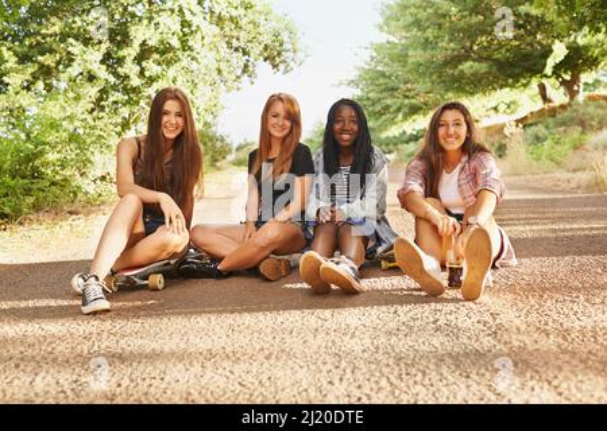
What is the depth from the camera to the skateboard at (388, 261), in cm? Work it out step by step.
Opposite edges: (387, 251), (393, 269)
True span across the view: about 12.6 cm
Span in the image = sqrt((393 - 387)^2 + (269 - 251)^2) = 19 px
Focal length: about 660 px
Distance from the camera = focal length * true span / span in the image = 660 * 12.6 / 19 = 437.7 cm
